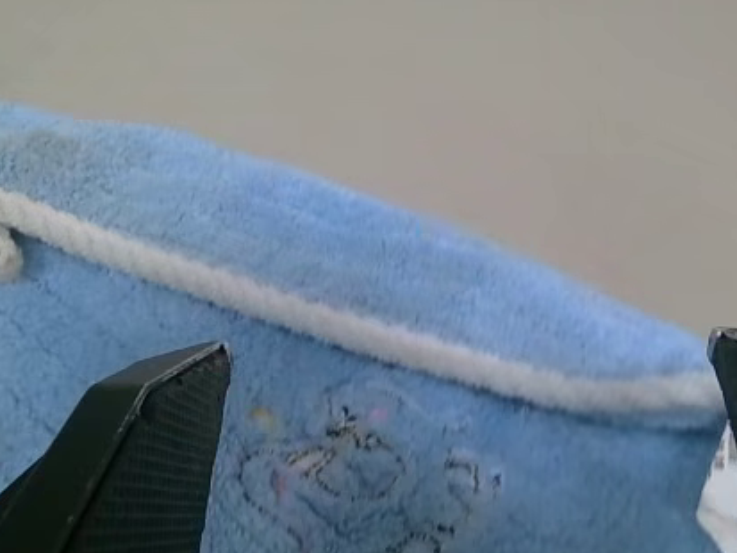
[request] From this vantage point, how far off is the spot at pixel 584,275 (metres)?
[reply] It's roughly 0.183 metres from the lens.
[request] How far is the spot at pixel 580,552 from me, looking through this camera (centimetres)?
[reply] It's roughly 12.0 centimetres from the lens.
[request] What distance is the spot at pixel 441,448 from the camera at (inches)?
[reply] Close to 5.5 inches.
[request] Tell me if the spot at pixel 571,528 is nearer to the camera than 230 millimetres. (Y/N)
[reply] Y
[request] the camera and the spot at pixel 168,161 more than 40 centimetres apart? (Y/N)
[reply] N
